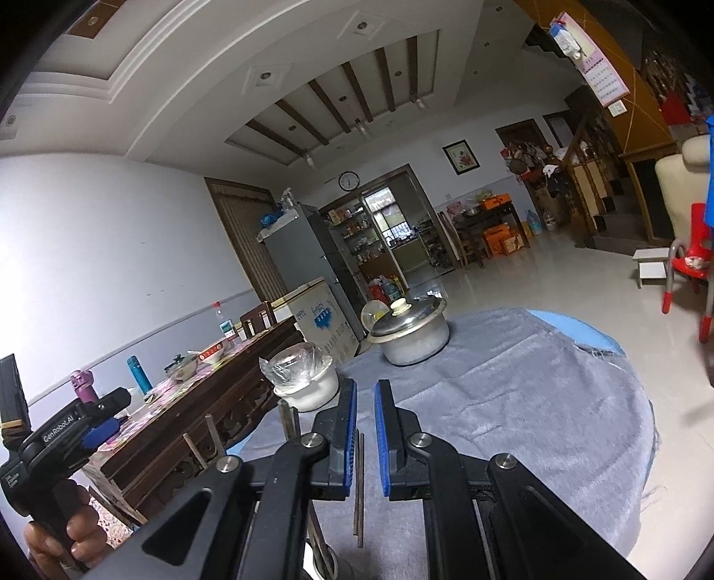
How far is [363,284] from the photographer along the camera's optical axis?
4.26m

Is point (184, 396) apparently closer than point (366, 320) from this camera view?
Yes

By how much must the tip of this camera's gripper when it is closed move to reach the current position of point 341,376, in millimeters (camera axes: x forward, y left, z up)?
(684, 62, -149)

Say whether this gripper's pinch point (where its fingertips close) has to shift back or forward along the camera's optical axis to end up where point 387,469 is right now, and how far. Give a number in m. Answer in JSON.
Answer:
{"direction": "back", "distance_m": 0.055}

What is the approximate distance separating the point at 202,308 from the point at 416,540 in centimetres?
224.1

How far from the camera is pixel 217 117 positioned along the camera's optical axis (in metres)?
1.79

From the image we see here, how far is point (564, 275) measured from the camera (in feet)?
6.59

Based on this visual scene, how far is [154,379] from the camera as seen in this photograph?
4.338 feet

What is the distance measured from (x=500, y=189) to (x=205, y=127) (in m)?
4.53

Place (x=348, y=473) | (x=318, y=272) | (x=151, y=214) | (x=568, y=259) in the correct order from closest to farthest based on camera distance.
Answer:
(x=348, y=473) < (x=151, y=214) < (x=568, y=259) < (x=318, y=272)

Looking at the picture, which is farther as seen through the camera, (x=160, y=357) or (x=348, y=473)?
(x=160, y=357)

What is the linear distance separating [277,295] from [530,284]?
2722 mm

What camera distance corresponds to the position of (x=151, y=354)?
1377 mm

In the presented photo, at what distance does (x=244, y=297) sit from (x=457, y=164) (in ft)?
13.39

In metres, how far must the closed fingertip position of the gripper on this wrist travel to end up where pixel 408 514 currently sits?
0.25

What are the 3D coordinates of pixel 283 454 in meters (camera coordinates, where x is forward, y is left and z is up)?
(0.074, 0.024, -0.043)

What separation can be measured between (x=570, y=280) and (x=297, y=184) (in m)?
4.53

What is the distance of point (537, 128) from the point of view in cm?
349.4

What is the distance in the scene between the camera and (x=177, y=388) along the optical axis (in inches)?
31.15

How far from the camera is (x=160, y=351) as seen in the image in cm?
144.5

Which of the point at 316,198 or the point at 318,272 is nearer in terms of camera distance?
the point at 318,272

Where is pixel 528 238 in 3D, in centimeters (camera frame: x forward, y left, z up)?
(390.5, -281.7, 130.3)

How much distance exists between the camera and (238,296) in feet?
8.11

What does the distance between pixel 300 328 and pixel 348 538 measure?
1810 mm

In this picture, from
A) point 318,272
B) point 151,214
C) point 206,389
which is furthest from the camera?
point 318,272

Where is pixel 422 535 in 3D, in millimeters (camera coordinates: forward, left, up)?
(226, -68, -245)

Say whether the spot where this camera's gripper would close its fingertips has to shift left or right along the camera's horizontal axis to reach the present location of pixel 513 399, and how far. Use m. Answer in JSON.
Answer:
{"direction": "right", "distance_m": 0.231}
